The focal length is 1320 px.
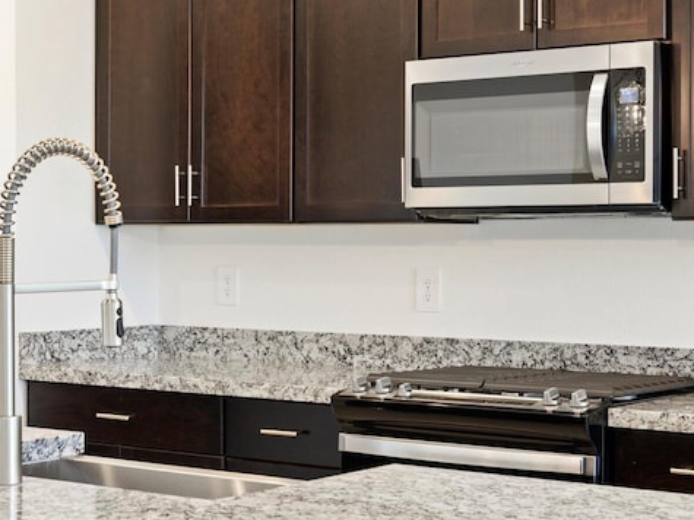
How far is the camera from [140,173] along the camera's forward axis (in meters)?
4.10

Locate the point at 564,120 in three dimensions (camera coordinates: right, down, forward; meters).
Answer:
(0.53, -0.34, 3.25)

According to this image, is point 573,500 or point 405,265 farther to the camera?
point 405,265

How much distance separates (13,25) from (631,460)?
7.72ft

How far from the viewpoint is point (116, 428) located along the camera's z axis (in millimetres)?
3758

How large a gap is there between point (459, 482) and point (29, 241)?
2553 mm

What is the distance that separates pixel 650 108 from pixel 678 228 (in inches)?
19.0

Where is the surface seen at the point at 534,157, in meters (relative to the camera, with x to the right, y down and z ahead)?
(0.47, -0.26, 3.30)

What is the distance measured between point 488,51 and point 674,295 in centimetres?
81

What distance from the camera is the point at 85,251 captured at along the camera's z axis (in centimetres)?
424

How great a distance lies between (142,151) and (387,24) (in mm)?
950

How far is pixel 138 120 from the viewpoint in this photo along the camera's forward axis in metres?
4.11

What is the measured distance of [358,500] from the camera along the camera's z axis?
167cm

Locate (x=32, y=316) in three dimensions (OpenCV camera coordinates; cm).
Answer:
(-98, 18, 408)

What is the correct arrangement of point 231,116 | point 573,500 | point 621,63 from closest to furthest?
point 573,500 < point 621,63 < point 231,116

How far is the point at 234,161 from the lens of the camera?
3899mm

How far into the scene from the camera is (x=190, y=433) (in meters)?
3.61

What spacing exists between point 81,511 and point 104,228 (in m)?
2.80

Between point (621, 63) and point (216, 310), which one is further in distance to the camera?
point (216, 310)

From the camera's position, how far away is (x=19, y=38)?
4.10m

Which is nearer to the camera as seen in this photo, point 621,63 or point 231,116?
point 621,63

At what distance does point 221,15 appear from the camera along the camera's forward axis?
3.93 m

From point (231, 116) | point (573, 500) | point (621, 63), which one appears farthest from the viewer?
point (231, 116)
